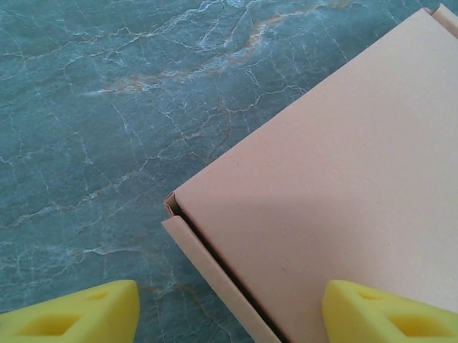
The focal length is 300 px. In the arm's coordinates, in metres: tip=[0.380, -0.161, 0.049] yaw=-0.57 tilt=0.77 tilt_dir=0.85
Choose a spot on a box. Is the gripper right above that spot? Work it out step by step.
Box: at (352, 187)
Where the gripper would land: (230, 294)
Offset right in the image ≈ 0.045 m
Offset up in the image ≈ 0.036 m
Image right, in the arm's axes = (cos(yaw), sin(yaw)) = (cos(-0.57), sin(-0.57)) = (0.842, -0.540)
Image up, in the arm's axes = (-sin(yaw), cos(yaw)) = (0.540, 0.842)
Move = offset right × image right + offset up × image up = 0.045 × (0.842, -0.540) + 0.036 × (0.540, 0.842) = (0.057, 0.006) m
New position = tip + move = (0.380, -0.161) + (0.057, 0.006) = (0.437, -0.155) m
Distance to move = √(0.057² + 0.006²) = 0.057 m
Lined up (within 0.02 m)? 0.057 ≥ 0.02, so no
